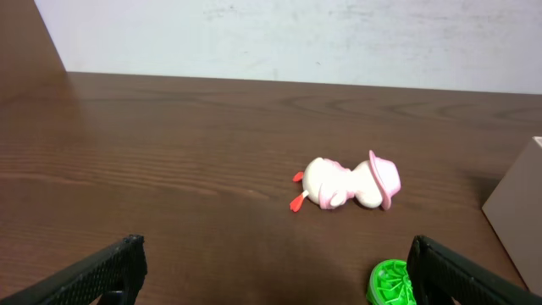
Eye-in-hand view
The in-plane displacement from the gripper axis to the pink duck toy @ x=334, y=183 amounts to 6.6 cm to the right and 8.9 cm down.
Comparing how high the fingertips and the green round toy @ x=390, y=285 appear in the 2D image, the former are higher.
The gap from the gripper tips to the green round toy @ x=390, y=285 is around 17.4 cm.
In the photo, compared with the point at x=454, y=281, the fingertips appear higher.
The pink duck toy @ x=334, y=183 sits 21.4 cm from the gripper's fingertips.
